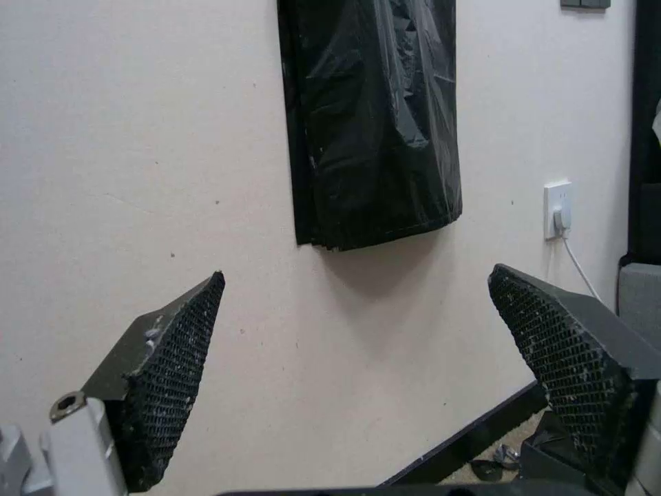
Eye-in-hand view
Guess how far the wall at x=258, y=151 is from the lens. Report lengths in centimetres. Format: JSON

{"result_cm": 46}

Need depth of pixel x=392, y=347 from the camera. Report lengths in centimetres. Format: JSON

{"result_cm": 60}

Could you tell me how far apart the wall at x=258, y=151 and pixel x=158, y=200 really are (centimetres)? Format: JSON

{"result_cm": 14}

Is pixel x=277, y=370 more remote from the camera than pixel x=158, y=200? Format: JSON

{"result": true}

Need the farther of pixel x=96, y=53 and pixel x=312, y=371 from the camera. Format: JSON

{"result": "pixel x=312, y=371"}

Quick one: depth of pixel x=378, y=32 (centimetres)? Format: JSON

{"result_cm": 42}

